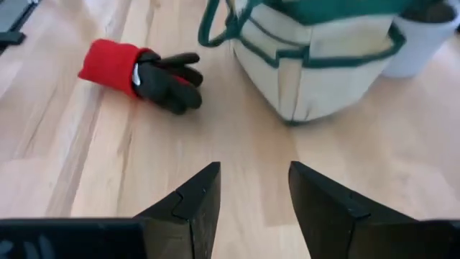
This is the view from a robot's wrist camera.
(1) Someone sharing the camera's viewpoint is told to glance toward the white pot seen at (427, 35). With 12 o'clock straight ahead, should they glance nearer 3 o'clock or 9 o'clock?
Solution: 3 o'clock
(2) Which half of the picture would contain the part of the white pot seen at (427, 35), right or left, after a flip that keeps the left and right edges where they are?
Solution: right
